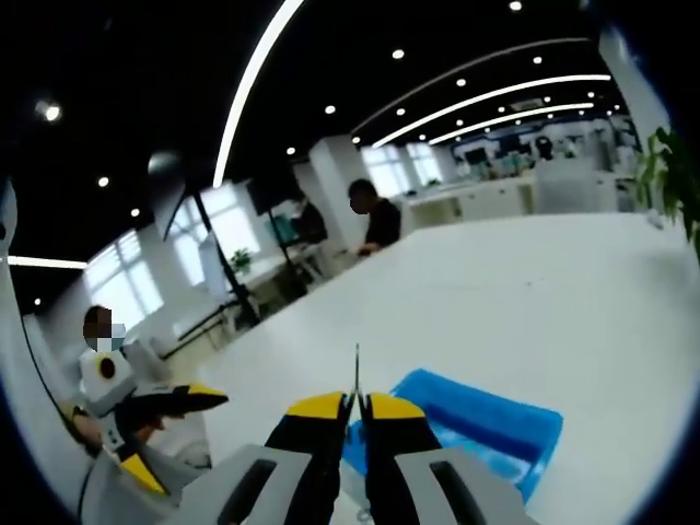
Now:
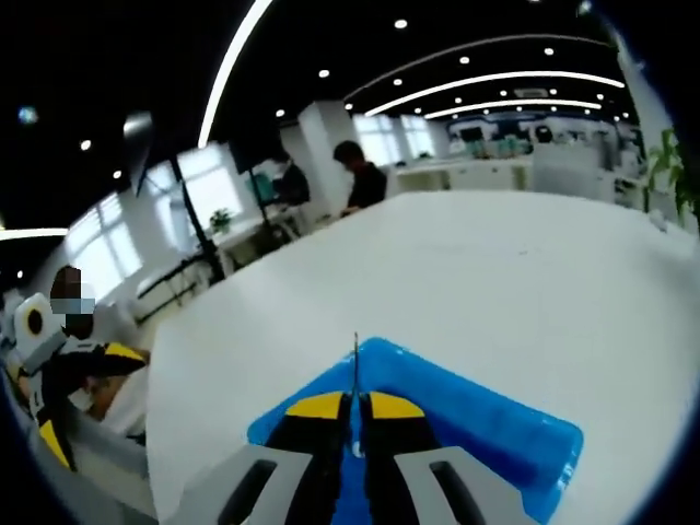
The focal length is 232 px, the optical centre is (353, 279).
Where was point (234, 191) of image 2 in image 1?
[251, 230]
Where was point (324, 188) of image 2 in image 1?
[339, 224]
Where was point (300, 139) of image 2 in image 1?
[312, 176]
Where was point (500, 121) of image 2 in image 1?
[501, 138]
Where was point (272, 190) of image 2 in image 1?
[292, 230]
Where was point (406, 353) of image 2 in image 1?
[435, 376]
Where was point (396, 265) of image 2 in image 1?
[420, 305]
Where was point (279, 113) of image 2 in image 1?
[290, 151]
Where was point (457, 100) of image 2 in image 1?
[459, 122]
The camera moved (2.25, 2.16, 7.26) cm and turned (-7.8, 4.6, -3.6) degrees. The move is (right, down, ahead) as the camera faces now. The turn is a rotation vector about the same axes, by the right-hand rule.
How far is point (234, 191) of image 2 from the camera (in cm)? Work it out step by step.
In image 1: (251, 230)
Lens distortion: too large to triangulate
Depth by eye: about 346.6 cm
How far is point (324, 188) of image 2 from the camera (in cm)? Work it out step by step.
In image 1: (339, 224)
Lens distortion: small
Without the rotation = (339, 224) rotated by (7.8, -4.6, 3.6) degrees = (324, 187)
Shift in y = 187 - 188 = -1 px, too small to triangulate
Depth by eye: about 389.3 cm
